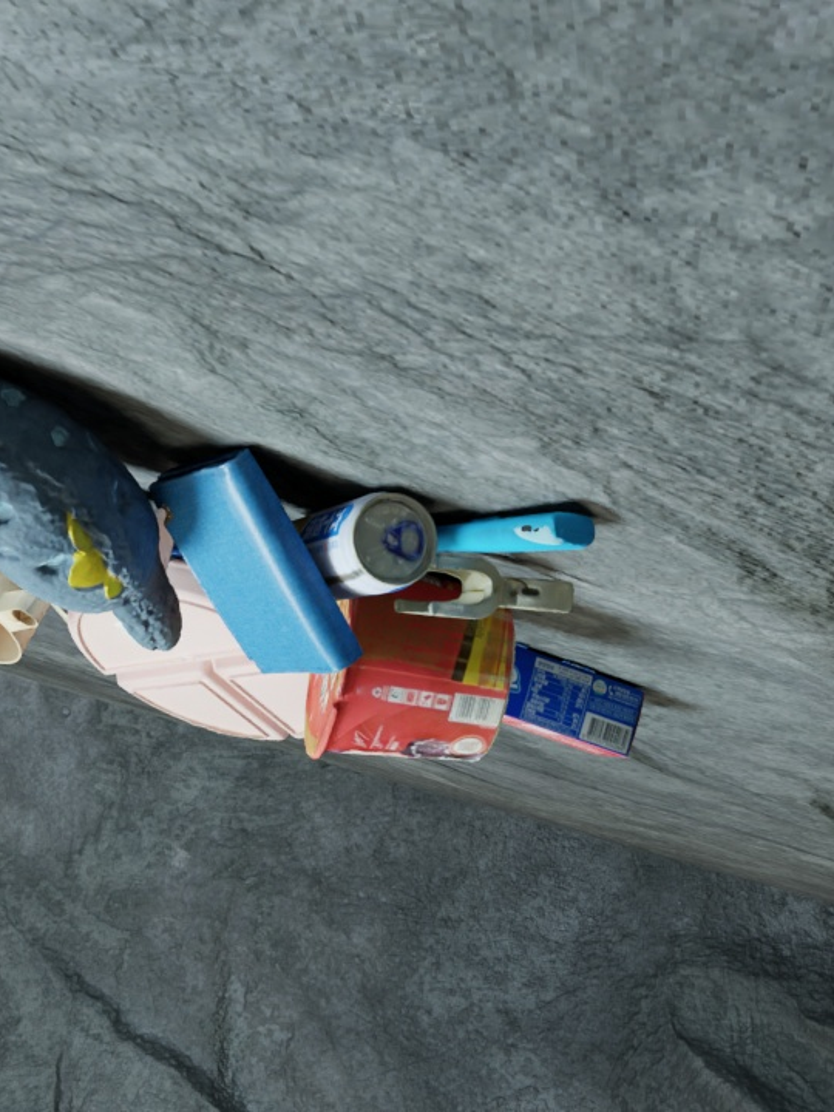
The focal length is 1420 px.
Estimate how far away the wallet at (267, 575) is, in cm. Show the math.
Edges: (193, 465), (317, 674)
True size ≈ 13.6 cm
Apparent size = √((317 - 193)² + (674 - 465)²) = 243 px
Depth = focal length × true size / apparent size = 1420 × 13.6 / 243 = 79.5 cm
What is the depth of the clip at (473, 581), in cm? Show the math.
Edges: (395, 607), (573, 588)
True size ≈ 10.3 cm
Apparent size = √((573 - 395)² + (607 - 588)²) = 179 px
Depth = focal length × true size / apparent size = 1420 × 10.3 / 179 = 81.7 cm
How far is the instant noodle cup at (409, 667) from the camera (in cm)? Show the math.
Edges: (310, 677), (511, 677)
True size ≈ 12.8 cm
Apparent size = 511 - 310 = 201 px
Depth = focal length × true size / apparent size = 1420 × 12.8 / 201 = 90.4 cm
